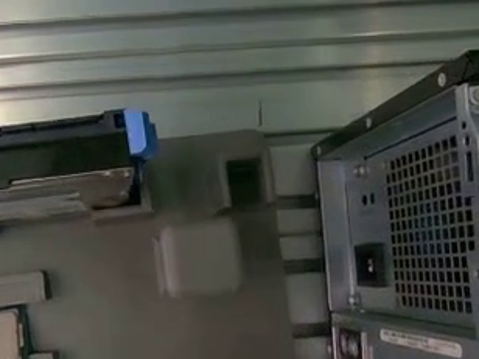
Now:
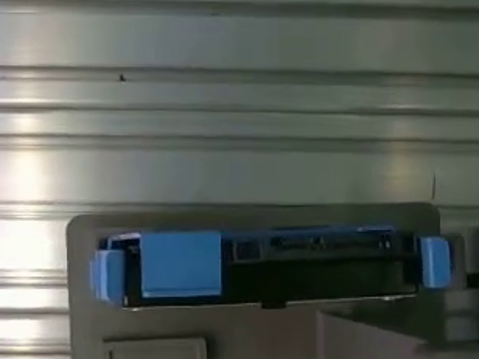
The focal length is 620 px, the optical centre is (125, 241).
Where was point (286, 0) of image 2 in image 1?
out of view
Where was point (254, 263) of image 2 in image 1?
out of view
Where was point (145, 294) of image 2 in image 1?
out of view
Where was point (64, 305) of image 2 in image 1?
out of view
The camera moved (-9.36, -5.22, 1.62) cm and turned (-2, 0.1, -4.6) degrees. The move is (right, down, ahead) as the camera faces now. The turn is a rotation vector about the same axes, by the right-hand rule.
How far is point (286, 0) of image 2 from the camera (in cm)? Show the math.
In image 1: out of view, so can't triangulate
Depth by eye ≈ 36.4 cm
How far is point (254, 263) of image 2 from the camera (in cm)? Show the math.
In image 1: out of view, so can't triangulate
Depth by eye ≈ 20.5 cm
